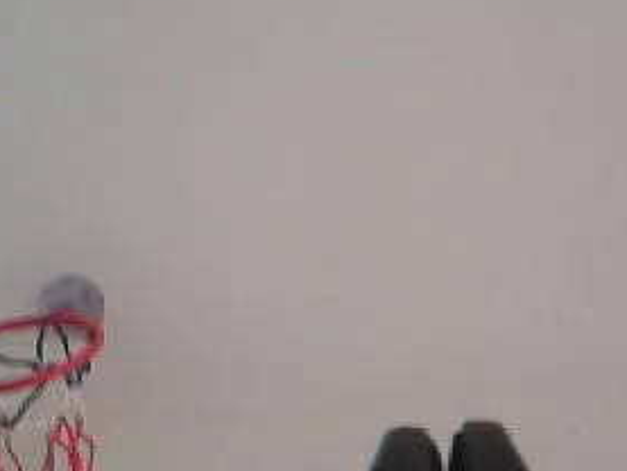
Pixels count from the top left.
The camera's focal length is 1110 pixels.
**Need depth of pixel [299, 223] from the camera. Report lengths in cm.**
67.9

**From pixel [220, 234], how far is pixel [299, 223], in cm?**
5.0

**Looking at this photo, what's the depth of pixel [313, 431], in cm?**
70.6

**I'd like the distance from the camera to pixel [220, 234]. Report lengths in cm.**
69.2

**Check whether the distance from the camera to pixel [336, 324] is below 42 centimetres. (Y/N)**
N

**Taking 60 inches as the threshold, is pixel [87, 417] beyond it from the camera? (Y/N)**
N

